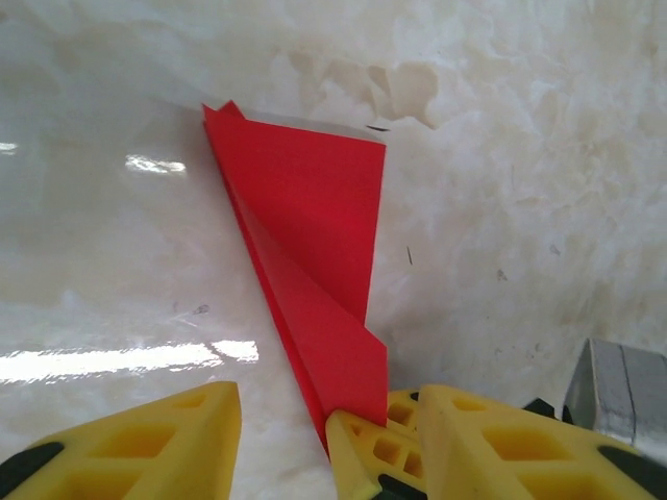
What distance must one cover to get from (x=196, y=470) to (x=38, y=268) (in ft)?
0.322

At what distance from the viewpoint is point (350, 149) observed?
0.167m

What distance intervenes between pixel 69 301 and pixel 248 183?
7.1cm

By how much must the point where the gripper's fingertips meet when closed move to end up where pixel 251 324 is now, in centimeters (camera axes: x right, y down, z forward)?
(-3.2, -0.5, 7.6)

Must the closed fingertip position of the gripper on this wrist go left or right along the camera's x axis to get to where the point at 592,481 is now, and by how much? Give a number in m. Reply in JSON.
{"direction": "right", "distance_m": 0.036}

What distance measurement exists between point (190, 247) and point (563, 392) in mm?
315

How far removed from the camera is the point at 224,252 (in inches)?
6.16

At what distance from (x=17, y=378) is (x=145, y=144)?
0.087m

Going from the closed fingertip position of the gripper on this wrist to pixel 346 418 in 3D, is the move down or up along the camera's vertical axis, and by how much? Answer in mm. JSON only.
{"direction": "down", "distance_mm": 35}

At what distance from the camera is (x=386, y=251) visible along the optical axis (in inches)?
7.75

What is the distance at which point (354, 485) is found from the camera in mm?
152

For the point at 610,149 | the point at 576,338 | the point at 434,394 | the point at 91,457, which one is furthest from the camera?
the point at 576,338

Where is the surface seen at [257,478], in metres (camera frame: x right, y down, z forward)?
(-0.032, 0.105, 0.190)

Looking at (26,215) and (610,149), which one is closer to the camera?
(26,215)

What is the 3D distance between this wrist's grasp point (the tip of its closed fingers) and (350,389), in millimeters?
90

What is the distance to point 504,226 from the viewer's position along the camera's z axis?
238 millimetres

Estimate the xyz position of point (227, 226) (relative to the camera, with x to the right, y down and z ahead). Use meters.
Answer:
(-0.037, -0.010, 0.155)

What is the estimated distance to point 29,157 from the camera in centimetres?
12.0

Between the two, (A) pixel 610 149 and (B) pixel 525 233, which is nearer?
(B) pixel 525 233

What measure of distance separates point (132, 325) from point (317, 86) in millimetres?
113

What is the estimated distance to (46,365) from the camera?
135mm

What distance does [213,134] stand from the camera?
14.1cm

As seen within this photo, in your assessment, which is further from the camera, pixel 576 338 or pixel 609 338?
pixel 609 338

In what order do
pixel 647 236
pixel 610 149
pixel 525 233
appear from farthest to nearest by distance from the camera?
pixel 647 236, pixel 610 149, pixel 525 233

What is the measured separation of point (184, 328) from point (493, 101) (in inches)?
7.24

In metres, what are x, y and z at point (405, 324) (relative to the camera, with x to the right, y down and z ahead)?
(0.042, 0.037, 0.215)

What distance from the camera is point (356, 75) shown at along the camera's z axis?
0.167 metres
